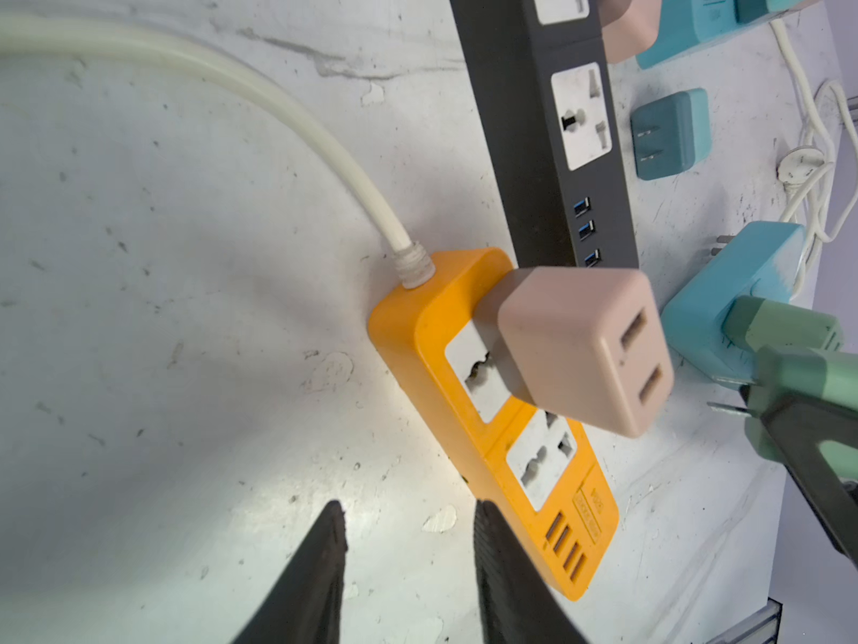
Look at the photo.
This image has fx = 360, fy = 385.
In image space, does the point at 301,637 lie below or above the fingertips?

below

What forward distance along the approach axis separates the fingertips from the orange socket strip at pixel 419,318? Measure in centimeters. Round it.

4

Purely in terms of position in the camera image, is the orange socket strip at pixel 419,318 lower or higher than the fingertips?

higher

